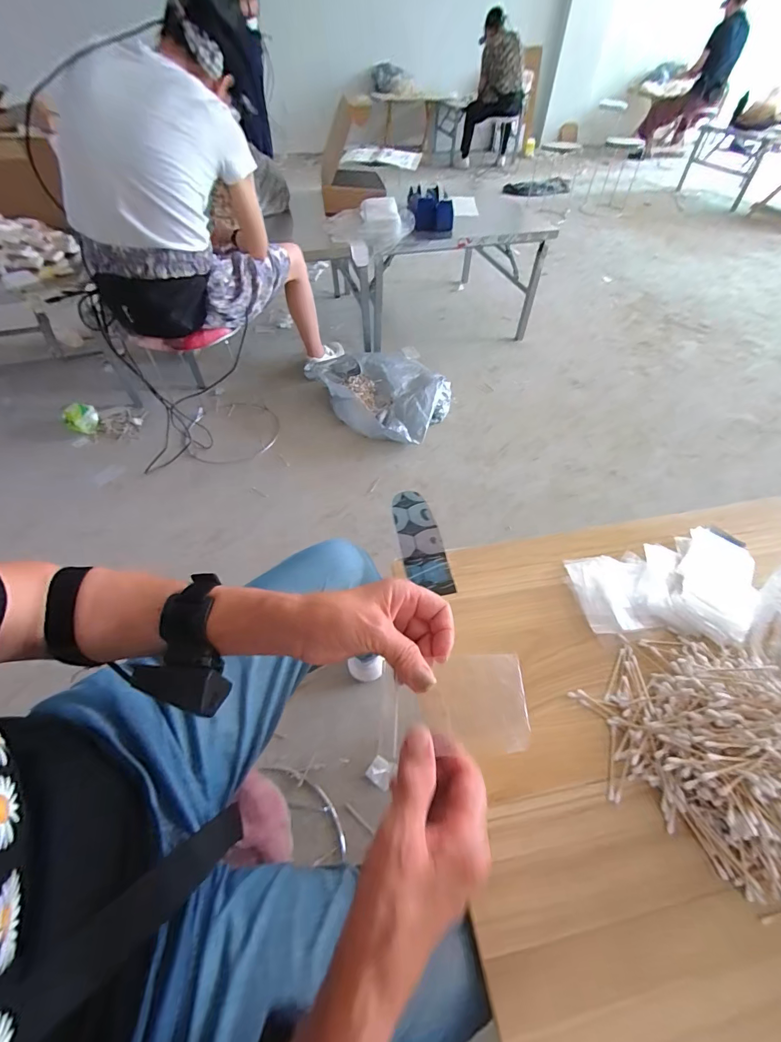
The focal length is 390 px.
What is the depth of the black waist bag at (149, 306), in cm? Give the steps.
Endpoints: (97, 291), (207, 293)
Real size ≈ 28.9 cm
Apparent size = √((207 − 97)² + (293 − 291)²) = 110 px
Depth = focal length × real size ÷ apparent size = 390 × 28.9 ÷ 110 = 102.5 cm
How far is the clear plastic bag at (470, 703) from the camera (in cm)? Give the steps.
Endpoints: (396, 703), (527, 704)
Real size ≈ 9.7 cm
Apparent size = √((527 − 396)² + (704 − 703)²) = 131 px
Depth = focal length × real size ÷ apparent size = 390 × 9.7 ÷ 131 = 28.9 cm
